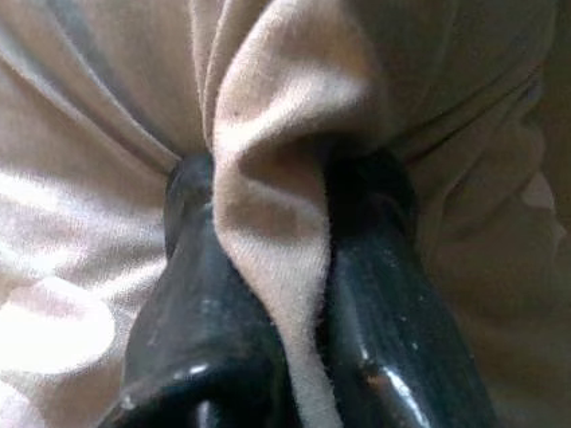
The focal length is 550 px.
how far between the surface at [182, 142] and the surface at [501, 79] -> around 6.0 centimeters
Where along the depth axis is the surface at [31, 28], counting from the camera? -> around 8.1 centimeters
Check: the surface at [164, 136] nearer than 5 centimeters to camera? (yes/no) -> no
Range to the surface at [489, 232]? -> around 10.4 centimeters
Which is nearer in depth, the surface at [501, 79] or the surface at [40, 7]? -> the surface at [40, 7]
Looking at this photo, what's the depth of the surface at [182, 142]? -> around 8.4 centimeters
